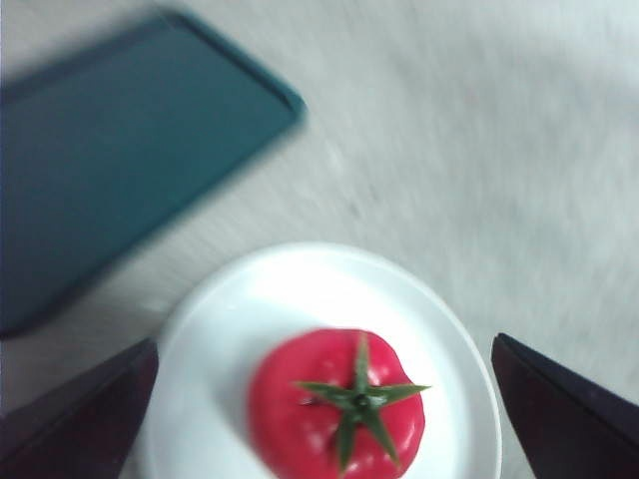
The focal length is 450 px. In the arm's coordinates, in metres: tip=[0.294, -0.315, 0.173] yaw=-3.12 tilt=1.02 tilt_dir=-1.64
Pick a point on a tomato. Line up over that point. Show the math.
Tomato: at (335, 408)
Where the gripper would land: (300, 431)
Gap right in the picture ≈ 0.014 m
Gap up in the picture ≈ 0.009 m
Picture right, in the arm's axes = (cos(yaw), sin(yaw)) = (cos(-3.12), sin(-3.12)) = (-1.000, -0.022)
Picture up, in the arm's axes = (-sin(yaw), cos(yaw)) = (0.022, -1.000)
Move = gap right × picture right + gap up × picture up = 0.014 × (-1.000, -0.022) + 0.009 × (0.022, -1.000) = (-0.014, -0.009) m
New position = tip + move = (0.294, -0.315) + (-0.014, -0.009) = (0.280, -0.324) m
Length of the move = √((-0.014)² + (-0.009)²) = 0.017 m
Lined up already (within 0.02 m)? 0.017 < 0.02, so yes
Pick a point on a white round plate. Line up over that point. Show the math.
White round plate: at (287, 289)
Where the gripper would land: (300, 431)
Gap right in the picture ≈ -0.007 m
Gap up in the picture ≈ 0.097 m
Picture right, in the arm's axes = (cos(yaw), sin(yaw)) = (cos(-3.12), sin(-3.12)) = (-1.000, -0.022)
Picture up, in the arm's axes = (-sin(yaw), cos(yaw)) = (0.022, -1.000)
Move = gap right × picture right + gap up × picture up = -0.007 × (-1.000, -0.022) + 0.097 × (0.022, -1.000) = (0.009, -0.097) m
New position = tip + move = (0.294, -0.315) + (0.009, -0.097) = (0.303, -0.412) m
Length of the move = √(0.009² + (-0.097)²) = 0.097 m
Lined up already (within 0.02 m)? 0.097 ≥ 0.02, so no
